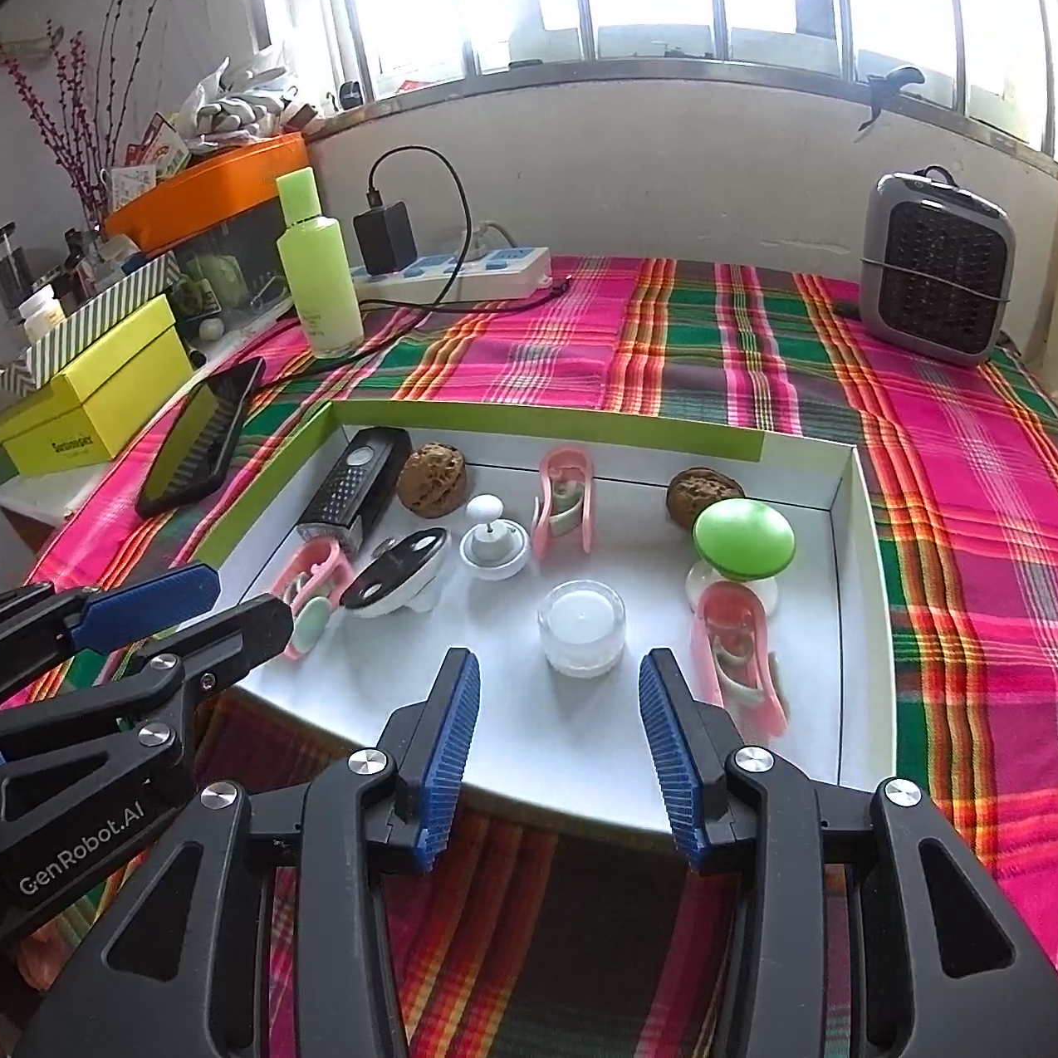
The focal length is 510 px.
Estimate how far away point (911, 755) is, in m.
0.122
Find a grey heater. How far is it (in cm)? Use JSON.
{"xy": [938, 253], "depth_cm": 23.1}
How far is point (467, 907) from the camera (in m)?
0.112
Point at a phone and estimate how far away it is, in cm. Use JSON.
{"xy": [191, 463], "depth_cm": 26.5}
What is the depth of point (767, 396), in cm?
25.2
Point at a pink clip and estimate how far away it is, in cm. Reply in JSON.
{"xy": [735, 666], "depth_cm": 13.8}
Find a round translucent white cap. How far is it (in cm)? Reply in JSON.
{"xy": [583, 617], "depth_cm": 15.5}
